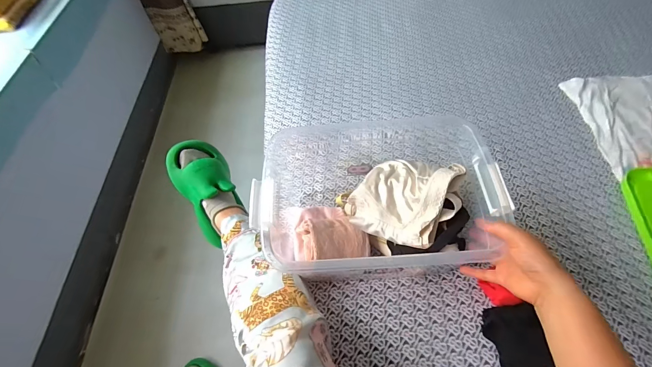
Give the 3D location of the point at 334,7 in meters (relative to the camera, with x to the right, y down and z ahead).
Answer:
(0.028, -0.584, 1.014)

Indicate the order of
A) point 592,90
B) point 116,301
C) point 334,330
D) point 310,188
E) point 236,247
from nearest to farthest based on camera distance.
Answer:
point 334,330 < point 236,247 < point 310,188 < point 592,90 < point 116,301

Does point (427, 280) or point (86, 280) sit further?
point (86, 280)

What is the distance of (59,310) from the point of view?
0.849 metres

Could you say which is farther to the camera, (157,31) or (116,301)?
(157,31)

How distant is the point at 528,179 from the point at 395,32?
56.2 cm

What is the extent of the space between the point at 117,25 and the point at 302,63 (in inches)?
32.47

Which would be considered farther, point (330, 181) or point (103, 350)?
point (103, 350)

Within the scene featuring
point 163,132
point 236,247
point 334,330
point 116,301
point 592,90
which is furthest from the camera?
point 163,132

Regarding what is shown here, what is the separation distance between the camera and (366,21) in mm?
957

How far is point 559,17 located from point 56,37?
1505mm

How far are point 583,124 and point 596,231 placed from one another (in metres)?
0.261

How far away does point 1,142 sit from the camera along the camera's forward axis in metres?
0.776

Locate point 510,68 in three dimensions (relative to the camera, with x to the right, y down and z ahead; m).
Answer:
(0.483, -0.301, 0.800)

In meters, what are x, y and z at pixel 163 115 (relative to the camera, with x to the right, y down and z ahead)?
(-0.774, -0.322, 1.456)

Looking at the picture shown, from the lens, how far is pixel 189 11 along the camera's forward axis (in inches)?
58.83

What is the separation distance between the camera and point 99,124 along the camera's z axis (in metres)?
1.125

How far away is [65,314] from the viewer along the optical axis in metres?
0.866

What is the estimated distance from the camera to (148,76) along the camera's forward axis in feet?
4.489

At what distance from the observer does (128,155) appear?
1200 mm

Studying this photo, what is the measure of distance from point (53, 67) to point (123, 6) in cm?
43.4

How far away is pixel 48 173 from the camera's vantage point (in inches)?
36.84

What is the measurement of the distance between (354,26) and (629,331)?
0.940 m
